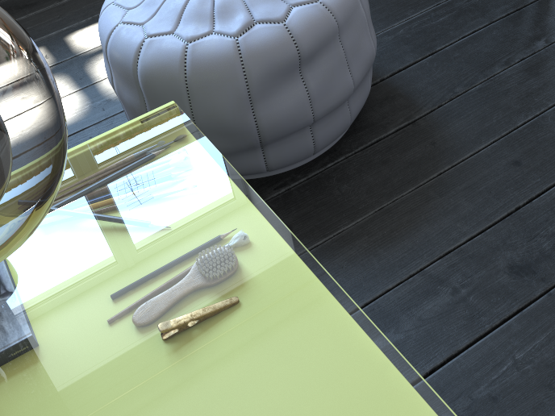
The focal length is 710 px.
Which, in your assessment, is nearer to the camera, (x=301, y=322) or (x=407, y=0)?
(x=407, y=0)

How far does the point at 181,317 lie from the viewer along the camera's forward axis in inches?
426

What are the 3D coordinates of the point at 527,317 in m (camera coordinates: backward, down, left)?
(-1.22, 0.19, -0.43)

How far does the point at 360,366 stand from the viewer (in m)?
10.3

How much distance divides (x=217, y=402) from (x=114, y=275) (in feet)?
7.91

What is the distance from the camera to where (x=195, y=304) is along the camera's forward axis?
10.8 metres

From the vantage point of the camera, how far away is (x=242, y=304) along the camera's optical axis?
1072cm

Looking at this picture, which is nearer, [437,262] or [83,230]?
[437,262]

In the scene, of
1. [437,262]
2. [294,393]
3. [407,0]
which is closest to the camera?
[437,262]

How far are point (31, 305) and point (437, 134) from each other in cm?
1017

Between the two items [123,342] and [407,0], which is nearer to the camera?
[407,0]

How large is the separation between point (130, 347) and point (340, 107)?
985 cm

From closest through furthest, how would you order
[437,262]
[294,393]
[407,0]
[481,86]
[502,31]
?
[437,262] < [481,86] < [502,31] < [407,0] < [294,393]

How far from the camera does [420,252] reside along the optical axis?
136 centimetres

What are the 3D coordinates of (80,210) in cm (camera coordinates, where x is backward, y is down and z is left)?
(-1080, 3, 294)

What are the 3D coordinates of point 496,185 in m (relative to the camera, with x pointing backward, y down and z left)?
(-1.44, -0.05, -0.45)

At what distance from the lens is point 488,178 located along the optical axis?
4.78ft

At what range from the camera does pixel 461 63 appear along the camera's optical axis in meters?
1.74

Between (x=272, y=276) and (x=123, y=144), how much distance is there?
9.64 ft

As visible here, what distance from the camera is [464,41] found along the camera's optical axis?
5.92ft

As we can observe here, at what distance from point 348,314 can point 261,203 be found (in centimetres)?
205

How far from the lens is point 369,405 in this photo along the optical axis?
10.2 m

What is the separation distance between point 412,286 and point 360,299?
0.33 ft
